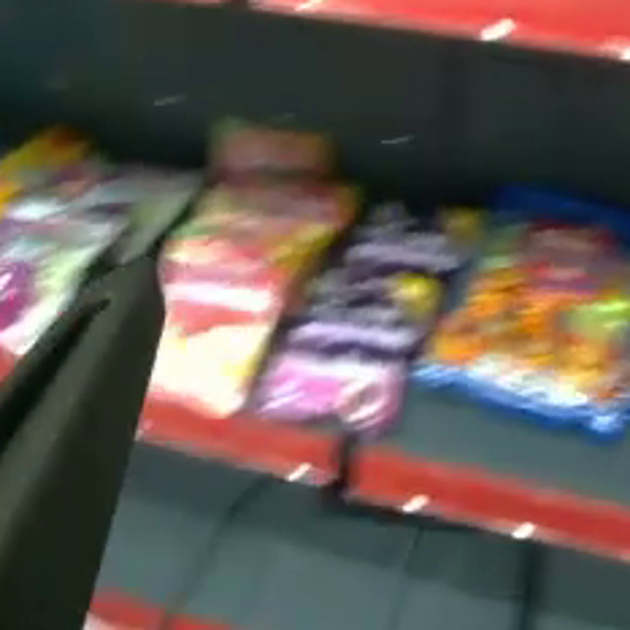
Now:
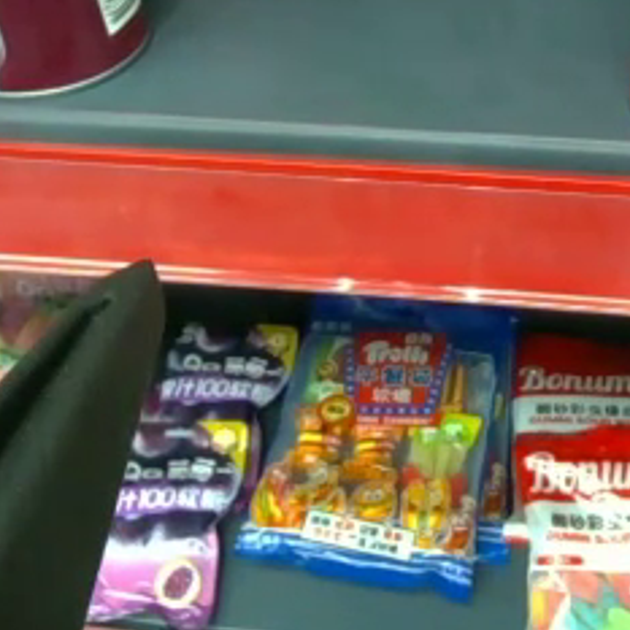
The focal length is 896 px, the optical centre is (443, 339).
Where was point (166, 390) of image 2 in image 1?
[360, 251]
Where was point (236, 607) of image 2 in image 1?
[407, 427]
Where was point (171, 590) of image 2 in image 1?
[354, 406]
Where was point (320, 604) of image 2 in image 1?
[479, 431]
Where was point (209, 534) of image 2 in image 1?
[394, 363]
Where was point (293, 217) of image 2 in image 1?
out of view
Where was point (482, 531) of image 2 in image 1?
[626, 393]
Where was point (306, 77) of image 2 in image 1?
out of view
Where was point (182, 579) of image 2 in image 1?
[367, 397]
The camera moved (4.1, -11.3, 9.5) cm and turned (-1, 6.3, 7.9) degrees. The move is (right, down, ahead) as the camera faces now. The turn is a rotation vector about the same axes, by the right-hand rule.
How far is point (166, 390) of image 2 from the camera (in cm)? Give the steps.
Same point in image 1: (360, 251)
Lens distortion: small
Corrected for the turn = (360, 251) rotated by (1, -6.3, -7.9) degrees = (247, 253)
Parallax in y = 253 - 390 = -137 px
Pixels from centre = 253 - 339 = -86 px
Depth = (focal length × move down - pixels from centre × move ahead) / parallax = (896 × (-11.3) - (-86) × 9.5) / (-137) = (-10124.8 - (-817)) / (-137) = -9307.8 / (-137) = 67.9 cm
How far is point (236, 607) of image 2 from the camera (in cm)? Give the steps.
Same point in image 1: (407, 427)
Lens distortion: small
Corrected for the turn = (407, 427) rotated by (1, -6.3, -7.9) degrees = (319, 423)
Parallax in y = 423 - 607 = -184 px
Pixels from centre = 423 - 339 = 84 px
Depth = (focal length × move down - pixels from centre × move ahead) / parallax = (896 × (-11.3) - 84 × 9.5) / (-184) = (-10124.8 - 798) / (-184) = -10922.8 / (-184) = 59.4 cm
